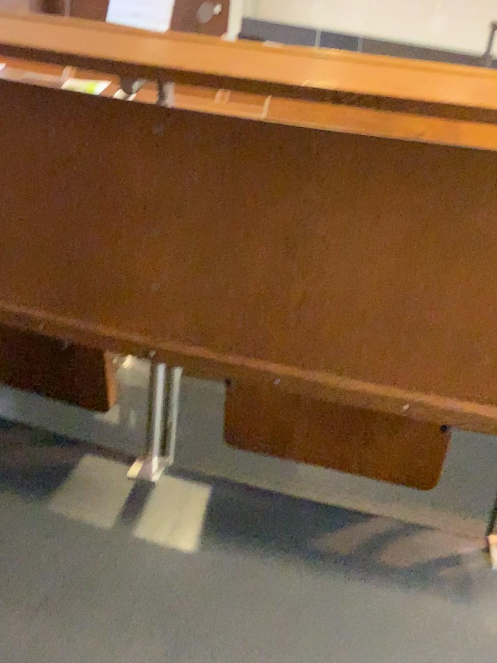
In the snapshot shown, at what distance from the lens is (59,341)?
153cm

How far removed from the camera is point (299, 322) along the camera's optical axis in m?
1.34

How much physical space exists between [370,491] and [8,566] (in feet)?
2.79

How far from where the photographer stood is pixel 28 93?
1.26m

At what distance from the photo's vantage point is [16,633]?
1196 mm

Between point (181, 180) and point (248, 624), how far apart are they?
0.68 metres

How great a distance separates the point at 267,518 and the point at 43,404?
0.75 metres

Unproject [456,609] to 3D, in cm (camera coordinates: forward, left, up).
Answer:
(138, -33, -45)

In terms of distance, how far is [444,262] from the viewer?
125cm

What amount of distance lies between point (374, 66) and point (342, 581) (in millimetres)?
819

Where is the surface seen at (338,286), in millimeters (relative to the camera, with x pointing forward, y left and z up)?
(1302, -138, 69)

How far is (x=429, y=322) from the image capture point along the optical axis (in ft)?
4.27

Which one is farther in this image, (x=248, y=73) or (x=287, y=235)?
(x=287, y=235)

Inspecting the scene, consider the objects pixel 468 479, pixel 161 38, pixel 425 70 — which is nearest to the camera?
pixel 425 70

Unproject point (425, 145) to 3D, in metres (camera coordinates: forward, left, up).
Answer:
(1.17, -0.24, 0.26)

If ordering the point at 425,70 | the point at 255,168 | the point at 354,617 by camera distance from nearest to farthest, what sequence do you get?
the point at 425,70 → the point at 255,168 → the point at 354,617

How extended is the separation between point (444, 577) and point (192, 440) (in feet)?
3.04

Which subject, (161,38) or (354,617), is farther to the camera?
(354,617)

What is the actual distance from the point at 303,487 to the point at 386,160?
0.83m

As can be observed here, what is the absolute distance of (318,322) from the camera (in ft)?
4.39

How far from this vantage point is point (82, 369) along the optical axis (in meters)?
1.62

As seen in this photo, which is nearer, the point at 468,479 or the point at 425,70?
the point at 425,70

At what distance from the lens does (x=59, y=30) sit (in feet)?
4.00
